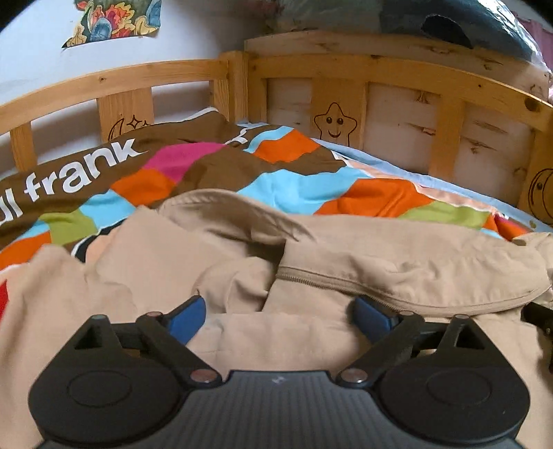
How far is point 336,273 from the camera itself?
0.462 ft

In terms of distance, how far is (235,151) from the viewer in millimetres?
294

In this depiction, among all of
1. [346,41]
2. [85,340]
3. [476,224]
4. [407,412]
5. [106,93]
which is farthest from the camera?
[346,41]

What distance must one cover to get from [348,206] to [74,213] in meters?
0.339

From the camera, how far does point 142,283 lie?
158 millimetres

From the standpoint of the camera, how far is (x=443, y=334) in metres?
0.077

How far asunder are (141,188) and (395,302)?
0.970ft

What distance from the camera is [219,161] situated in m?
0.281

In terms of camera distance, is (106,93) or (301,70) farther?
(301,70)

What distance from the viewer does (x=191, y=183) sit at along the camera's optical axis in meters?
0.272

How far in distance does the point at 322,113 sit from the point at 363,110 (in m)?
0.089

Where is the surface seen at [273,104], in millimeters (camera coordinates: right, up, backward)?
(-13, 320, -551)

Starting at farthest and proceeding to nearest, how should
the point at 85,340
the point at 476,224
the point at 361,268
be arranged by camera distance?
the point at 476,224 → the point at 361,268 → the point at 85,340

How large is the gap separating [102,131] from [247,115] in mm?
354

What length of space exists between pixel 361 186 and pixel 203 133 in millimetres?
325

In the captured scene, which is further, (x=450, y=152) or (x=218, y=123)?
(x=218, y=123)

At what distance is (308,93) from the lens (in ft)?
1.558

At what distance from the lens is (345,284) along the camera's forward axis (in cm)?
13.7

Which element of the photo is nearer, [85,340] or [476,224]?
[85,340]

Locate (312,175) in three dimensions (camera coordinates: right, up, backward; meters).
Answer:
(0.045, 0.084, -0.335)

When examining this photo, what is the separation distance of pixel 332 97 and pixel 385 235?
384mm

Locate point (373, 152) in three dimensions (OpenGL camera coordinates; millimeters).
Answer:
(181, 165, -450)

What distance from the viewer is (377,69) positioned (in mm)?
355
